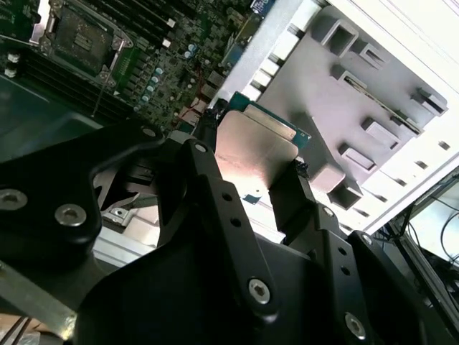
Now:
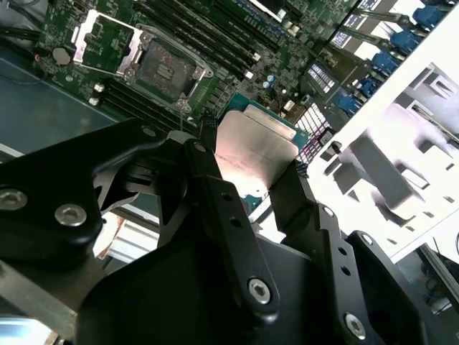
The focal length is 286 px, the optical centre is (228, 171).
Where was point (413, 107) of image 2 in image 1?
[345, 78]
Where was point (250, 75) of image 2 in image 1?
[167, 44]
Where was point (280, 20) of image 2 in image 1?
out of view
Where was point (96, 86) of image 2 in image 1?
[9, 56]
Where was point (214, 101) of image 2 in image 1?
[137, 74]
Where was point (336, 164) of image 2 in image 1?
hidden
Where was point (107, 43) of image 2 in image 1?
[19, 10]
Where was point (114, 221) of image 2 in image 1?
hidden
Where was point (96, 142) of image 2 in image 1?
on the gripper
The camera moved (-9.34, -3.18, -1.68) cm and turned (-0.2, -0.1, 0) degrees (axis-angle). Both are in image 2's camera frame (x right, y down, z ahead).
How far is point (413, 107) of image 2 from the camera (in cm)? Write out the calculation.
In image 1: (345, 78)
Lens distortion: small
With the camera's turn undone = (345, 78) rotated by (0.2, 0.1, 0) degrees = (346, 77)
Shift in x = 346 - 413 = -67 px
Pixels from centre = 346 - 228 = 118 px
Depth = (focal length * move right - pixels from centre * move ahead) / shift = (286 * (-9.34) - 118 * (-1.68)) / (-67) = (-2671.24 - (-198.24)) / (-67) = -2473 / (-67) = 36.9 cm
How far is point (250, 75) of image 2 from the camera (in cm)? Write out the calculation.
In image 1: (167, 44)
Lens distortion: small
With the camera's turn undone = (167, 44) rotated by (0.2, 0.1, 0) degrees = (167, 43)
Shift in x = 167 - 250 = -83 px
Pixels from centre = 167 - 228 = -61 px
Depth = (focal length * move right - pixels from centre * move ahead) / shift = (286 * (-9.34) - (-61) * (-1.68)) / (-83) = (-2671.24 - 102.48) / (-83) = -2773.72 / (-83) = 33.4 cm
